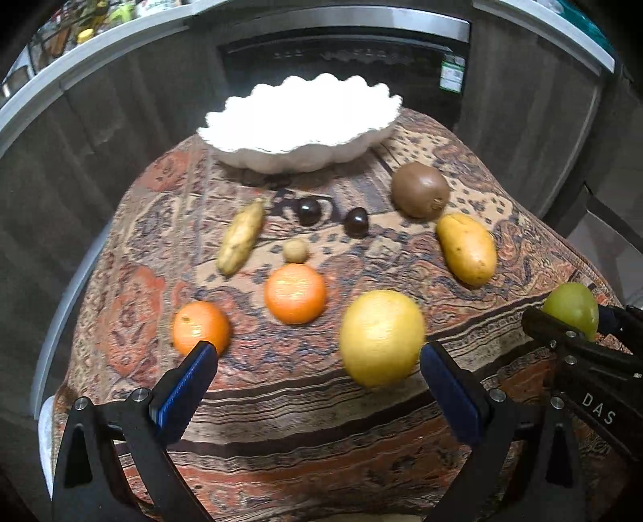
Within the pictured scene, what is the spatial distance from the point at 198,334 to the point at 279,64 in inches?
24.19

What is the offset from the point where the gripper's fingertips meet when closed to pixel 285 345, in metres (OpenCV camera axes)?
(-0.024, 0.021, 0.052)

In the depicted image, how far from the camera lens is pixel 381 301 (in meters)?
0.142

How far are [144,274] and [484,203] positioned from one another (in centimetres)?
40.8

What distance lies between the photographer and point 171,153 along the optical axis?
394 mm

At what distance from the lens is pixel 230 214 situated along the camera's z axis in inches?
10.58

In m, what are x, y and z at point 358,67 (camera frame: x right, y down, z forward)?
(0.088, -0.447, 0.393)

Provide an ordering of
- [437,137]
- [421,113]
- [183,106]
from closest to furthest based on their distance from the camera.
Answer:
1. [437,137]
2. [421,113]
3. [183,106]

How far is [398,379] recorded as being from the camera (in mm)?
130

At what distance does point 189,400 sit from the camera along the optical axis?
0.076 metres

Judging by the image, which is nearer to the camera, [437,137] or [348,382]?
[348,382]

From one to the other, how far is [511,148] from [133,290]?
2.463 ft

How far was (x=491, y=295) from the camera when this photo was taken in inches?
7.16

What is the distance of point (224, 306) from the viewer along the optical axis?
20.5 centimetres

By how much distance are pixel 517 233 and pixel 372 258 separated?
0.182 metres

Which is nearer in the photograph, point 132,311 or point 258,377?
point 258,377

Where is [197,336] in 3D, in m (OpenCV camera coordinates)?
(-0.087, 0.046, 0.158)

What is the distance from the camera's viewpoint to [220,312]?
177 millimetres

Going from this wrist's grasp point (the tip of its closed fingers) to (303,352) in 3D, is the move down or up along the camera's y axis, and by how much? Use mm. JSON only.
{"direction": "down", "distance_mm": 25}

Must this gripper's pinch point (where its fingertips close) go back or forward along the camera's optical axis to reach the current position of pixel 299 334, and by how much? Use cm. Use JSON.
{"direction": "forward", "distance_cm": 5.5}

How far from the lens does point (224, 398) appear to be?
0.161 m

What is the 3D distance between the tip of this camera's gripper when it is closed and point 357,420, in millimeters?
73

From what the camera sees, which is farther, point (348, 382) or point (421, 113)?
point (421, 113)

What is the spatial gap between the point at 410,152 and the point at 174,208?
0.337 m

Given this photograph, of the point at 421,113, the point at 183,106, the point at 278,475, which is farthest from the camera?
the point at 183,106

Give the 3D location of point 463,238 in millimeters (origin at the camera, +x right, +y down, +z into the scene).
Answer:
(122, -29, 181)

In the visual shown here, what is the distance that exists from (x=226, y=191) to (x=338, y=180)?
0.145m
